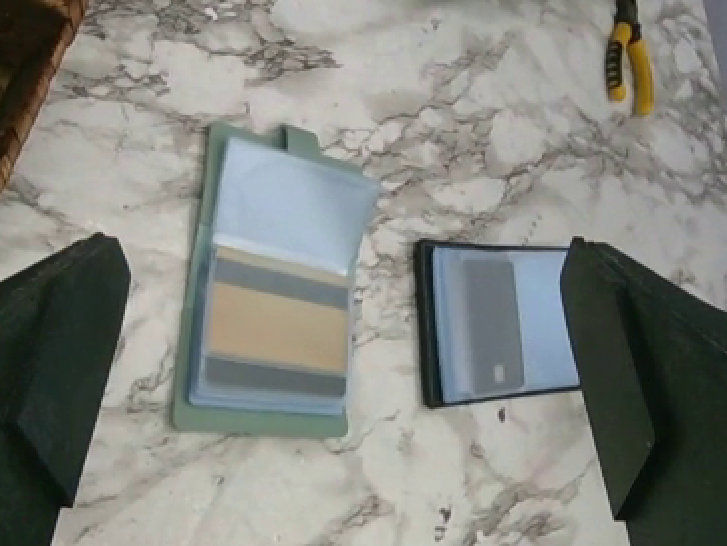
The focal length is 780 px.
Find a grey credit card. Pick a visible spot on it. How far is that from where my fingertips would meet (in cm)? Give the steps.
Where the fingertips would meet: pixel (342, 259), depth ≈ 14.9 cm
Grey credit card: pixel (487, 278), depth ≈ 52.6 cm
Forward = object depth − fingertip depth = 52.6 − 14.9 = 37.7 cm
Right of the fingertips ≈ 8.1 cm
Down from the fingertips ≈ 6.1 cm
Distance = √(forward² + right² + down²) = √(37.7² + 8.1² + 6.1²) = 39.0 cm
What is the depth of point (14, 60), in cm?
34.5
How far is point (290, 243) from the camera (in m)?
0.42
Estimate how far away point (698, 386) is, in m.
0.09
